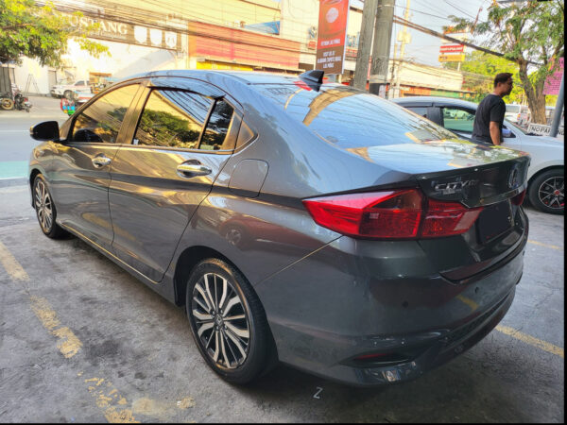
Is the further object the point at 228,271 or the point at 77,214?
the point at 77,214

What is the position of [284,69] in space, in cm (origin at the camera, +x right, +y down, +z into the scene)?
(11, -1067, 3145)

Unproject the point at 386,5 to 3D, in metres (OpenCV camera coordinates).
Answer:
(1.87, -3.79, 7.71)

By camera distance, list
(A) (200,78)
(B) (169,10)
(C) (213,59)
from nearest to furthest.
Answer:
(A) (200,78), (C) (213,59), (B) (169,10)

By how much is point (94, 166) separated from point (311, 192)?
80.1 inches

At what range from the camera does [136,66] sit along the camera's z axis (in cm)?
3481

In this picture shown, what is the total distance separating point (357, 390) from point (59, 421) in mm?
1406

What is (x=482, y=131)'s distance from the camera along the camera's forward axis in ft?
17.9

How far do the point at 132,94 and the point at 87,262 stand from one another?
166 cm

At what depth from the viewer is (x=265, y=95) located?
215 cm

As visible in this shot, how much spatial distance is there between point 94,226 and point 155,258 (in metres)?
0.96

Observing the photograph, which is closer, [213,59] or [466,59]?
[213,59]

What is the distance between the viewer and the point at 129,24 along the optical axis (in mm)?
24984

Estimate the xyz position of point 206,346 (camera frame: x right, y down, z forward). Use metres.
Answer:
(-0.42, 0.72, 2.29)

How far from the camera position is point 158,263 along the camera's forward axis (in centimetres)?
252

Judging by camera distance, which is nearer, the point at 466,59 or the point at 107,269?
the point at 107,269

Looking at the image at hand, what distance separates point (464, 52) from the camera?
5291 centimetres

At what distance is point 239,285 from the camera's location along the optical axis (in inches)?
77.7

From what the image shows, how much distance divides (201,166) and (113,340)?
1.24 m

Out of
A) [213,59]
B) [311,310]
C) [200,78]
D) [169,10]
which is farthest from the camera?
[169,10]

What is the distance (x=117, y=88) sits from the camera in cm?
313

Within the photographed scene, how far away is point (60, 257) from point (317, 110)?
2916 mm

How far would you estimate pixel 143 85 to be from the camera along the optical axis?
2.85 metres
